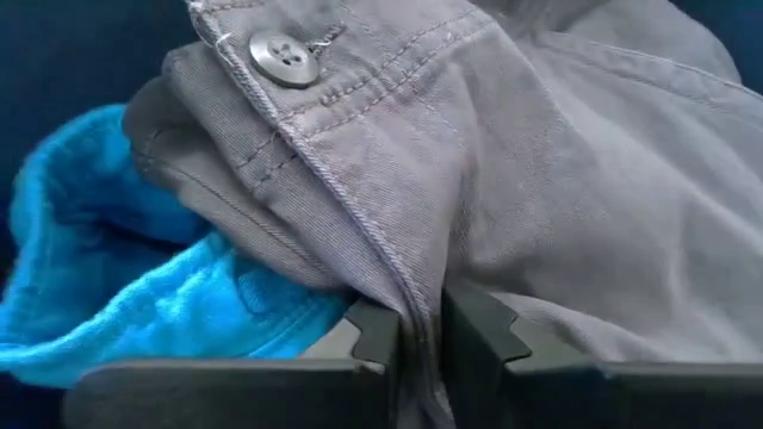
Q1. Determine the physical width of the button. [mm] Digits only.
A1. 17

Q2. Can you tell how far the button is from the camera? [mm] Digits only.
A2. 93

